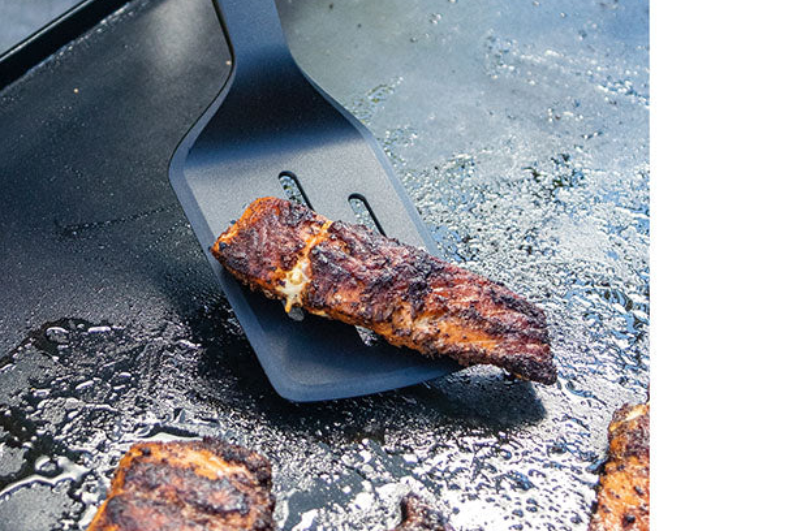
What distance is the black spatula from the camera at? 86.1cm
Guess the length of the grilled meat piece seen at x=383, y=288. 14.6cm
